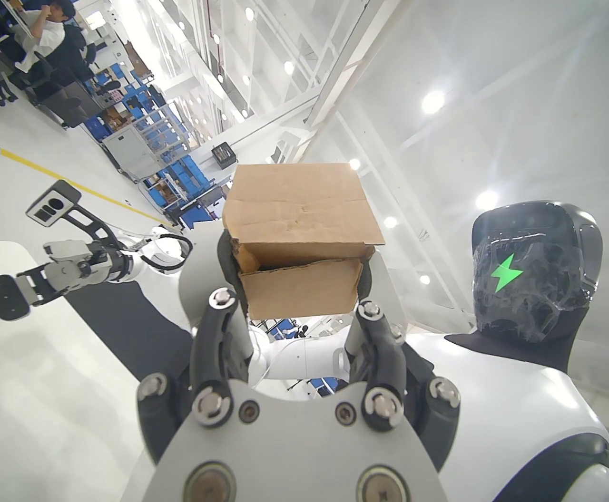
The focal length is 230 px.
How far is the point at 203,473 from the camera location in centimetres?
4.9

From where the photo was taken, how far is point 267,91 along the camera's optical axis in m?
7.412

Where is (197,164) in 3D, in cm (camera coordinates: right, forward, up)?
(-307.7, 690.5, 276.9)

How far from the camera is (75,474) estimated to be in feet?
1.066

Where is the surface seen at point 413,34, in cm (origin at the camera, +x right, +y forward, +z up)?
(242.9, 438.2, 457.5)

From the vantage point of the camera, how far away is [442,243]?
6.794 metres

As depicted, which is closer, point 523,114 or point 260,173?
point 260,173

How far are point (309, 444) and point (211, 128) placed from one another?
9303 millimetres

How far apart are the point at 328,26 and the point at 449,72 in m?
2.928

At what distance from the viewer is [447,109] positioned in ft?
15.780

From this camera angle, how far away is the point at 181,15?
5940 mm

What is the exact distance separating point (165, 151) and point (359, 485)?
23.751 feet

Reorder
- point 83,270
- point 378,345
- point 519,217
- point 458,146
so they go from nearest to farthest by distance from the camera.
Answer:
point 378,345, point 83,270, point 519,217, point 458,146

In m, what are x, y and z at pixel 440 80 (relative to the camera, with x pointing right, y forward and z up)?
(3.052, 4.573, 3.714)

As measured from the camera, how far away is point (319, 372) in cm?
50.9

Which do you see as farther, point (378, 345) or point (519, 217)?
point (519, 217)

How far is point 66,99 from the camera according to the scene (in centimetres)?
296.5

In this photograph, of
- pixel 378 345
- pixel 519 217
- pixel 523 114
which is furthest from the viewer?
pixel 523 114

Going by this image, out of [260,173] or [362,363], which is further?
[260,173]

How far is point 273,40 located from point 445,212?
700.7 cm

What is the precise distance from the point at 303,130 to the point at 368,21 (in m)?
3.233

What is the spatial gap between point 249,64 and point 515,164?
7.966 m

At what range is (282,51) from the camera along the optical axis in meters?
6.366
